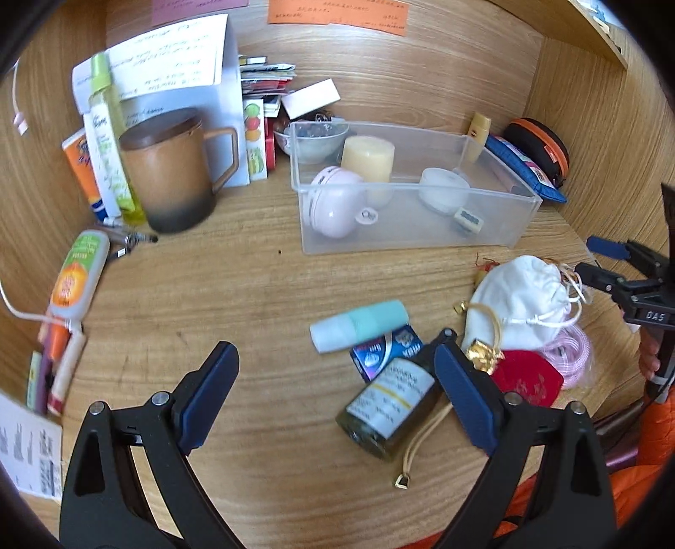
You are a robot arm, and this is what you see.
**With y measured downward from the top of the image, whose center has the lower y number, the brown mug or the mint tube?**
the brown mug

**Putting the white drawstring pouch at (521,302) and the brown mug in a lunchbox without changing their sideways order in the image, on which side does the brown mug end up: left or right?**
left

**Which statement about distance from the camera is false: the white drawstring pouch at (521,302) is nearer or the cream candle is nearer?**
the cream candle is nearer

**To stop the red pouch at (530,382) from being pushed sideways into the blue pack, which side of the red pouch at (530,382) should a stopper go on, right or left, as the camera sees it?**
left

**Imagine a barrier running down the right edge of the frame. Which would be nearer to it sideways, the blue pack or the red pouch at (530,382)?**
the red pouch

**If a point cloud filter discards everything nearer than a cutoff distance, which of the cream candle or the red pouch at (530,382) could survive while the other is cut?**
the cream candle

